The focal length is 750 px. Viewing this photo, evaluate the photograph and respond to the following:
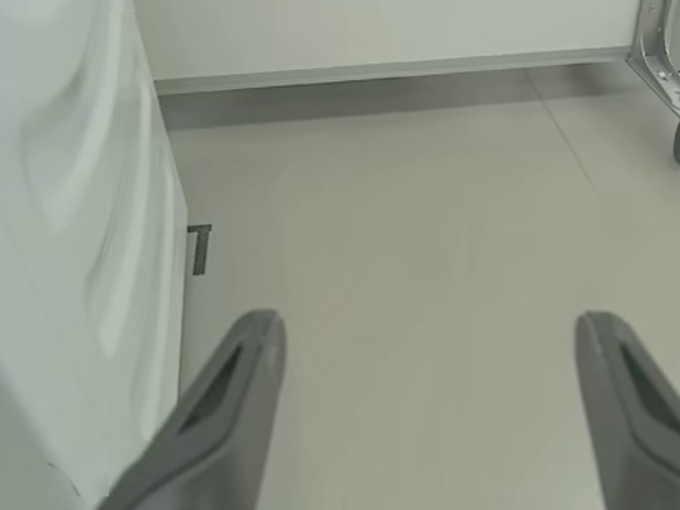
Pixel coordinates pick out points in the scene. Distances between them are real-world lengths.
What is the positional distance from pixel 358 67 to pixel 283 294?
0.327 m

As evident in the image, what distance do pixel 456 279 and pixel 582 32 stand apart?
0.393m

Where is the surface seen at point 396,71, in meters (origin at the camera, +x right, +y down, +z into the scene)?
(0.067, -0.223, 0.920)

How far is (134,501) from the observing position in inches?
3.09

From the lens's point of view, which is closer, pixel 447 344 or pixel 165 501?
pixel 165 501

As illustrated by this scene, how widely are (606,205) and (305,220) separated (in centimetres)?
33.8

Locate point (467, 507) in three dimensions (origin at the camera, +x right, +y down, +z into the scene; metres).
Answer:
(0.093, 0.187, 0.531)

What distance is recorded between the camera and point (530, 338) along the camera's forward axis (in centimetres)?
66.6

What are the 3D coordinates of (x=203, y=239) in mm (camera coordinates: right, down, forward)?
(-146, -17, 806)

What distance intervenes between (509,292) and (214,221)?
1.091 feet

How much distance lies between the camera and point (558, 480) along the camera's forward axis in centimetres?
54.3

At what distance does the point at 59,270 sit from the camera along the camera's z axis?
0.384 metres

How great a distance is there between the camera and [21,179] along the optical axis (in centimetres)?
35.3

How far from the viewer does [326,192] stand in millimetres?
865

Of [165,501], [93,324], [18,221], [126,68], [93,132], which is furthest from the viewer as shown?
[126,68]

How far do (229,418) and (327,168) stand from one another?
827 millimetres

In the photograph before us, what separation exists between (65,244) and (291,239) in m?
0.408

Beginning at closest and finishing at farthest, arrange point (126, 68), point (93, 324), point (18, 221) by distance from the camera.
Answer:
point (18, 221) < point (93, 324) < point (126, 68)

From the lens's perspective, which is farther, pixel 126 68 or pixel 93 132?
pixel 126 68

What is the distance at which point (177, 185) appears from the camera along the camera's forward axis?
30.75 inches

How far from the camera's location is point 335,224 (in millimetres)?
817

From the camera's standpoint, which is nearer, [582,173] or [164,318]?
[164,318]

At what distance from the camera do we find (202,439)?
8.6 centimetres
